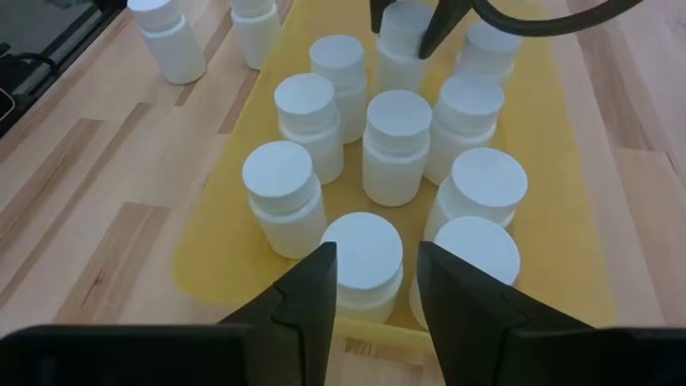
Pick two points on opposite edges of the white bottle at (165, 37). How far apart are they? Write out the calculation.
Actual size ≈ 3.8 cm
Opposite edges: (149, 46), (189, 26)
Size in the image = √((189 − 149)² + (46 − 26)²) = 45 px
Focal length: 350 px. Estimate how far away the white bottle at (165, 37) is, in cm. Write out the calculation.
Distance from the camera = focal length × actual size ÷ size in the image = 350 × 3.8 ÷ 45 = 29.6 cm
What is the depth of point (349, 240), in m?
0.151
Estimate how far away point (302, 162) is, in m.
0.175
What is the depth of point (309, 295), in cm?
7.0
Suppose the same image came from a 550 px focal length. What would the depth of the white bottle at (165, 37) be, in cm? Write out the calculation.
Distance from the camera = focal length × actual size ÷ size in the image = 550 × 3.8 ÷ 45 = 46.4 cm
